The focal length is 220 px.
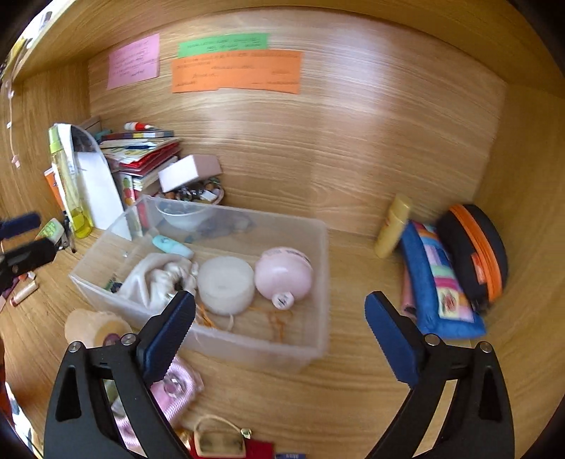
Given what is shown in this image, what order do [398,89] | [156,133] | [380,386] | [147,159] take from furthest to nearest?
[156,133] > [147,159] > [398,89] > [380,386]

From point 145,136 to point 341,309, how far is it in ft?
1.24

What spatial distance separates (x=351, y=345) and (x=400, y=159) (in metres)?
0.26

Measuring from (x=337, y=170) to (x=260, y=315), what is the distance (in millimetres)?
226

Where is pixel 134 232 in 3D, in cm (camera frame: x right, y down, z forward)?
(-20.1, -0.3, 25.5)

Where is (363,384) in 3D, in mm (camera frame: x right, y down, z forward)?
(86, 152, 172)

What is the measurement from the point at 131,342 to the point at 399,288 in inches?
12.37

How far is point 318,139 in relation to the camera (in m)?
0.28

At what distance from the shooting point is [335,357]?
19.8cm

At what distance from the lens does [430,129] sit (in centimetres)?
22.7

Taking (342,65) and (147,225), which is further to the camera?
(147,225)

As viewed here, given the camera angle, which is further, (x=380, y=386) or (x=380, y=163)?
(x=380, y=163)

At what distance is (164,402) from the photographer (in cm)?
12.5

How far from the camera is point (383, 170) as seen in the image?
28.6cm

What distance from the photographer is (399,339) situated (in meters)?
0.07

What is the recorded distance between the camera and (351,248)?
33.3 cm

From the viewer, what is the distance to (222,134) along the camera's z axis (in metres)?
0.31

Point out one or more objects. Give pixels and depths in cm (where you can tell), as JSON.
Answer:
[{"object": "blue patchwork pouch", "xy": [438, 286], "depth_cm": 19.7}, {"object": "small bowl", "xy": [184, 211], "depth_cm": 27.5}, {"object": "teal tube", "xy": [173, 247], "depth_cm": 27.7}, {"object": "clear plastic bin", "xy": [311, 332]}, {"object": "yellow bottle", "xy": [392, 226], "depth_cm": 28.1}, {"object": "white cloth", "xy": [155, 278], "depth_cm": 19.2}]
